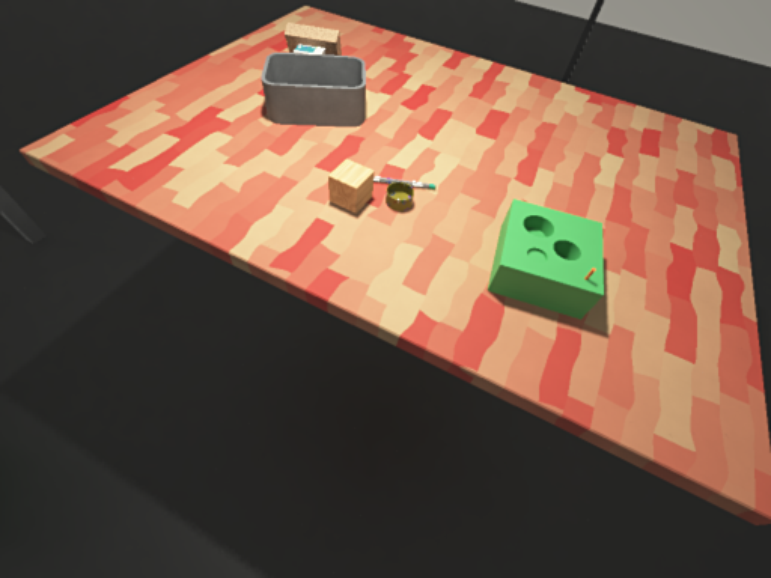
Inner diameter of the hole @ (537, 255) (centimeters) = 2.6
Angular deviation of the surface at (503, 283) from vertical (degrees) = 0
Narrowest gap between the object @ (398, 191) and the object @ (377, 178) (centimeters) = 1.7
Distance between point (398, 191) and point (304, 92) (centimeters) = 25.2
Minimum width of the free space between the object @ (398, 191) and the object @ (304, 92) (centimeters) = 19.8
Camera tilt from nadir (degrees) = 36
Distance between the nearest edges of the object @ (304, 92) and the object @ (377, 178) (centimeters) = 15.6
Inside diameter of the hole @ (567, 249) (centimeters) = 3.6
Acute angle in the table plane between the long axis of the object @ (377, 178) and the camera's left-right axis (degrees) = 6
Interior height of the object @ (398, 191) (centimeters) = 1.8
